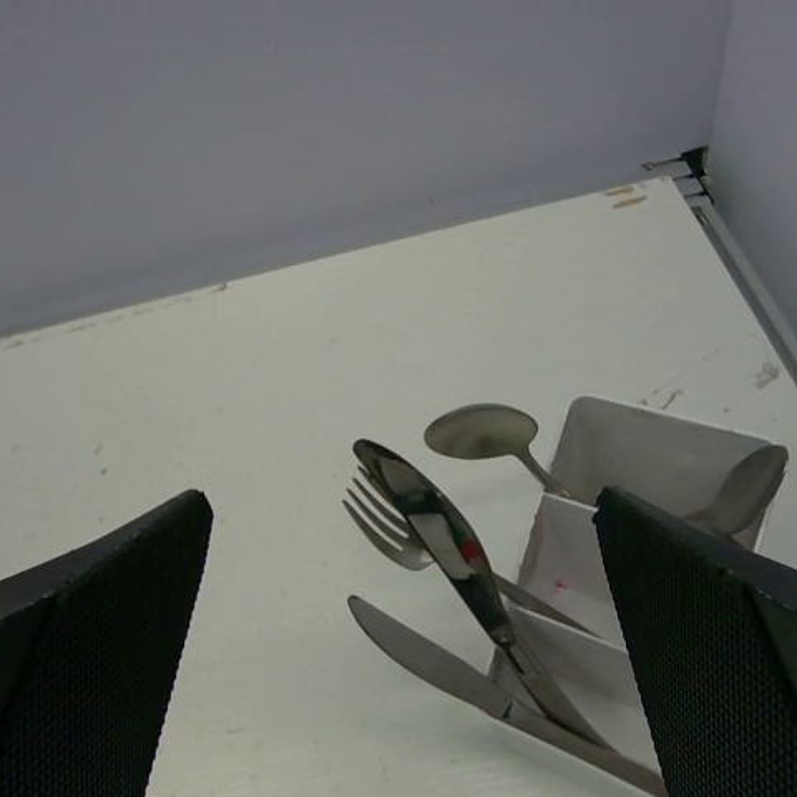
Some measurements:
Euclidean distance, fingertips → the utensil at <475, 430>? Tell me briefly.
The utensil at <475, 430> lies roughly 0.141 meters from the fingertips.

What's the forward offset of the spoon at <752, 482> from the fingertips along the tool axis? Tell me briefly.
The approach-axis offset between the TCP and the spoon at <752, 482> is 0.072 meters.

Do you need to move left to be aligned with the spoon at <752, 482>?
no

